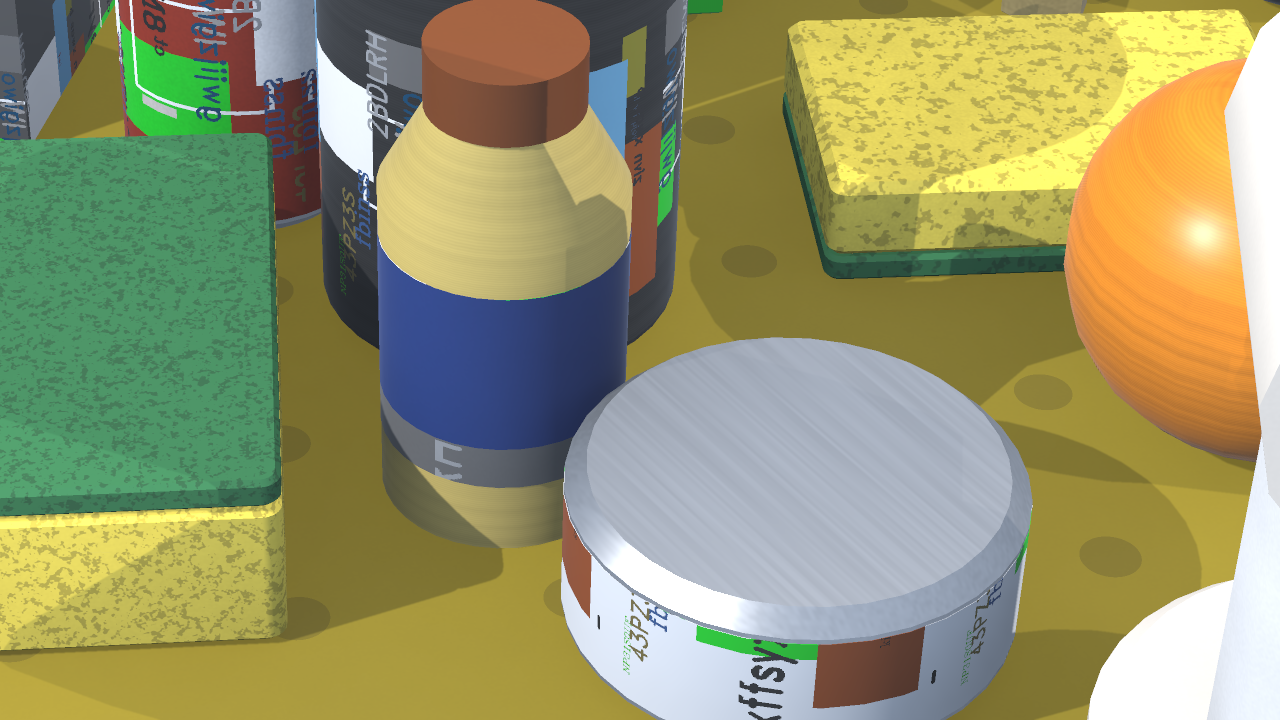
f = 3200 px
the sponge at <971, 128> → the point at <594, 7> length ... 12.1cm.
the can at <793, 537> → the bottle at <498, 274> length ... 7.1cm.
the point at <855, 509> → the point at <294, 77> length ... 17.1cm.
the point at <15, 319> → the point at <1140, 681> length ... 21.9cm.
